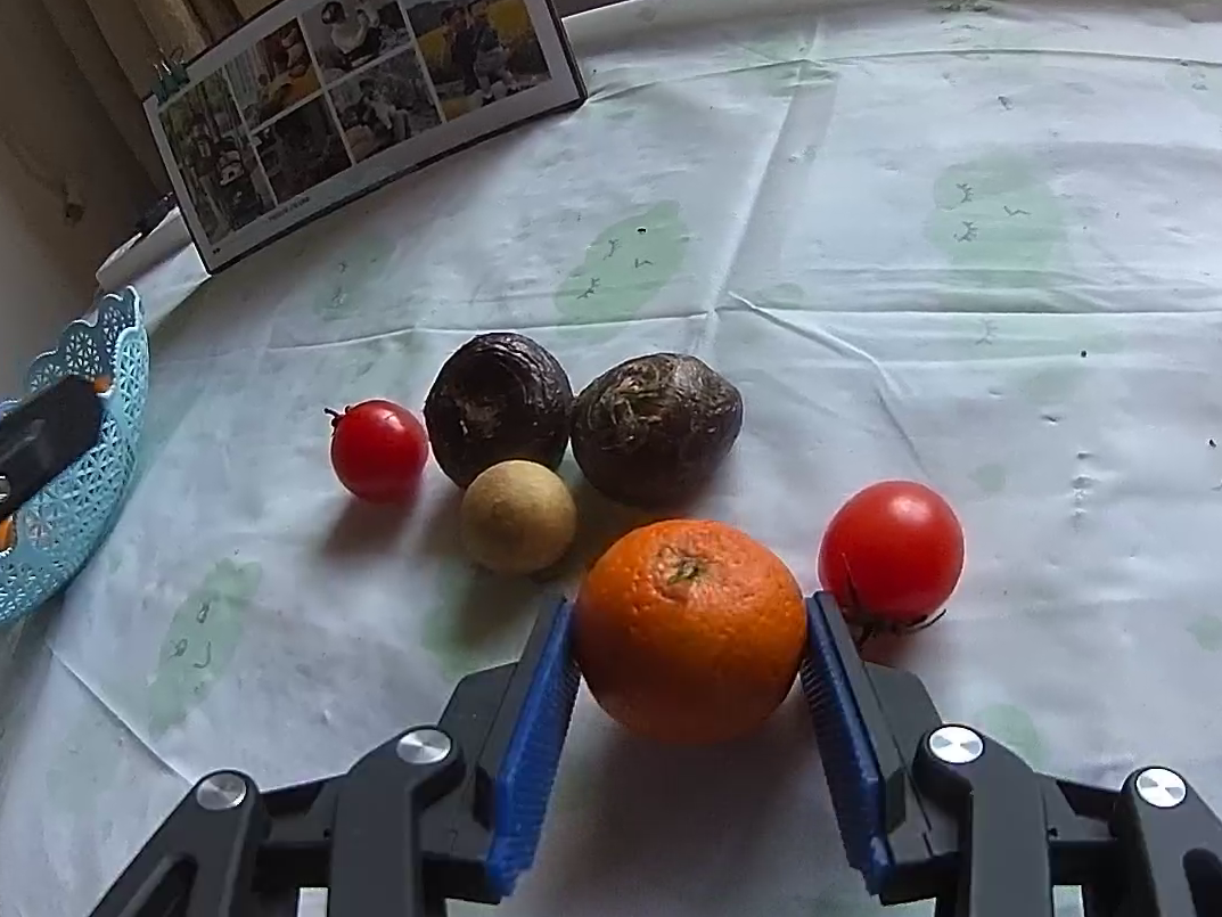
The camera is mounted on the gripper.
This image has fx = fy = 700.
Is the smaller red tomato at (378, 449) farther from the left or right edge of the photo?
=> right
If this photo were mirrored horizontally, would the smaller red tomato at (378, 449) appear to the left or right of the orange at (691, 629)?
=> right
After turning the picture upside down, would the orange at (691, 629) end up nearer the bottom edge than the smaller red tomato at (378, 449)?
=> no
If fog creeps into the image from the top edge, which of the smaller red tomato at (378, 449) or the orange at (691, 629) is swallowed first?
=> the smaller red tomato
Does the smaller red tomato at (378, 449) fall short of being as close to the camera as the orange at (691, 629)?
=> yes
